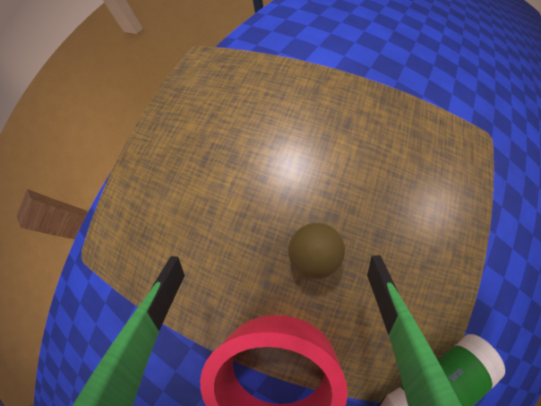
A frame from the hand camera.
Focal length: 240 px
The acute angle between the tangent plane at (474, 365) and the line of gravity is 43°.
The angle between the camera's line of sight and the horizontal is 75°.
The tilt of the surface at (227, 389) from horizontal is 90°.
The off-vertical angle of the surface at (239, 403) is 0°.
